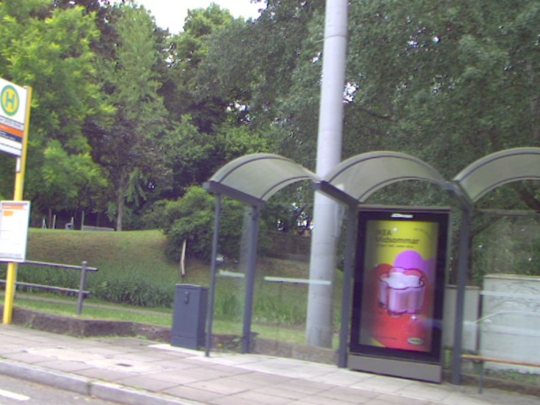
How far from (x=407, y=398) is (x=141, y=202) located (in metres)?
47.6

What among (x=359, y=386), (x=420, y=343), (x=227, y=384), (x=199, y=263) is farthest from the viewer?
(x=199, y=263)

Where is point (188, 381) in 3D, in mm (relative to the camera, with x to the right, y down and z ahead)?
(-831, 1757, 7259)

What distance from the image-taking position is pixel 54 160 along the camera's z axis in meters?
13.2

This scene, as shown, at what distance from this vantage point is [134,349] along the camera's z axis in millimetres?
9459

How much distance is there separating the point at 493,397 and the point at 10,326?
6.58 m

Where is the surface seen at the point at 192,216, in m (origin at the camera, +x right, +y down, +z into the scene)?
(-3.51, 0.61, 32.50)

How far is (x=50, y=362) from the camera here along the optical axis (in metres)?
7.34

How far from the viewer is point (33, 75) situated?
45.0 feet

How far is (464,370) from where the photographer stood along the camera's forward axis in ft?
33.7

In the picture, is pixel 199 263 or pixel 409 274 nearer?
pixel 409 274

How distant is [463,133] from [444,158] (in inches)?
81.0

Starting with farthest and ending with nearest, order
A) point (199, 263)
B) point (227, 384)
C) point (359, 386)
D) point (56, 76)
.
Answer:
point (199, 263) → point (56, 76) → point (359, 386) → point (227, 384)

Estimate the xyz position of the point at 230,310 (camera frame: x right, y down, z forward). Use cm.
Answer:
(-124, 321, 2235)

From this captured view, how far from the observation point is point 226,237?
32360 mm

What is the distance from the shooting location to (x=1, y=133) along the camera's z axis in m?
10.2

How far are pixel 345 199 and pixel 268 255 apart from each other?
83.7 ft

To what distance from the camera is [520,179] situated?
1023 centimetres

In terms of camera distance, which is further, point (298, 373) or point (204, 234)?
point (204, 234)

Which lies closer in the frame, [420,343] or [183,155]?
[420,343]

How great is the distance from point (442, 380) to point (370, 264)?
1718mm

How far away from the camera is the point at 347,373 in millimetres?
9886

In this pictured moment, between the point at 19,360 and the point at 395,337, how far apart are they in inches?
201
